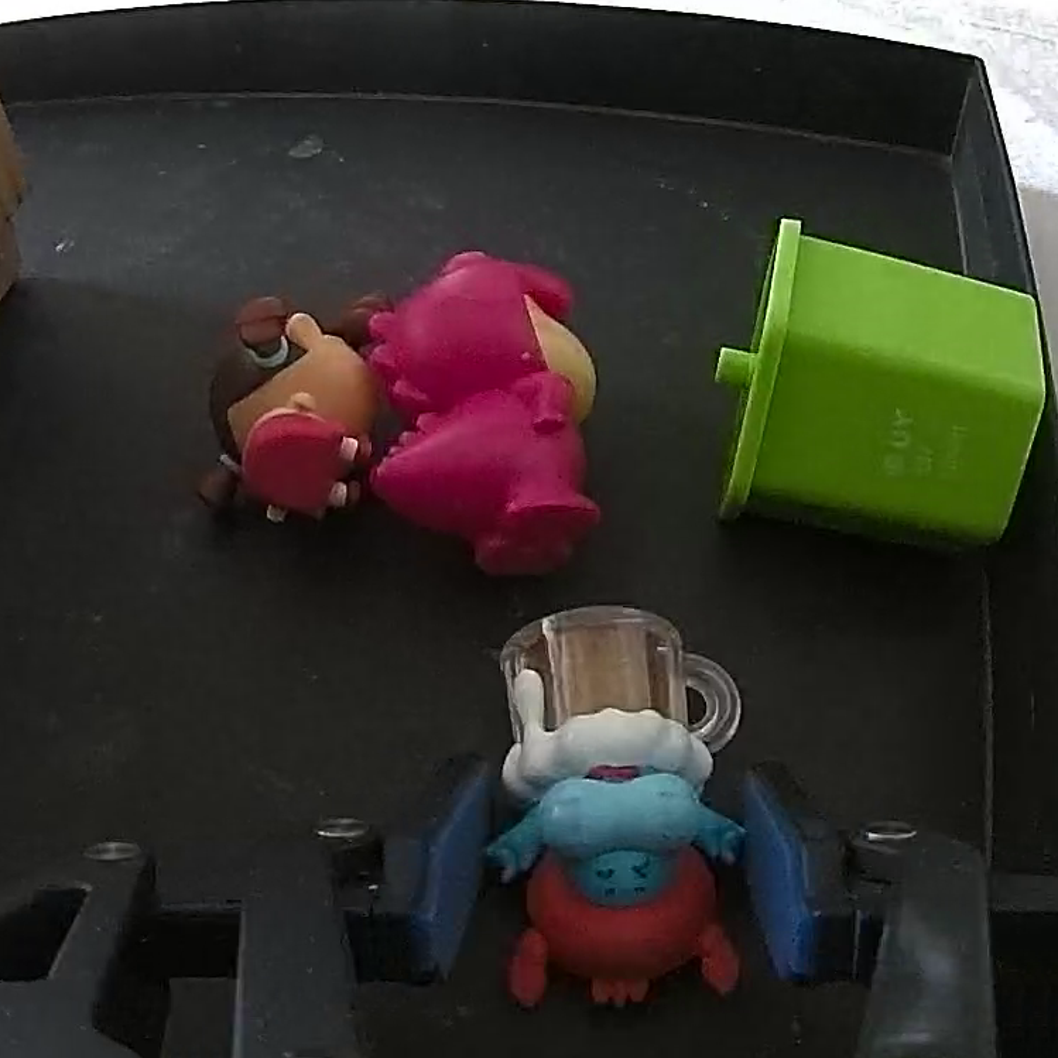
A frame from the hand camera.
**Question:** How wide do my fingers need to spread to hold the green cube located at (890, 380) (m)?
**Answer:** 0.055 metres.

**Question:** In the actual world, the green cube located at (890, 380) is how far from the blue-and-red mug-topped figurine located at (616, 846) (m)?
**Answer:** 0.086 metres.

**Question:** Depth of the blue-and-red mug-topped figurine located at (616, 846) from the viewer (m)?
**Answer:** 0.121 metres.

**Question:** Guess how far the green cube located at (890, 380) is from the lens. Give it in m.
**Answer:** 0.163 metres.

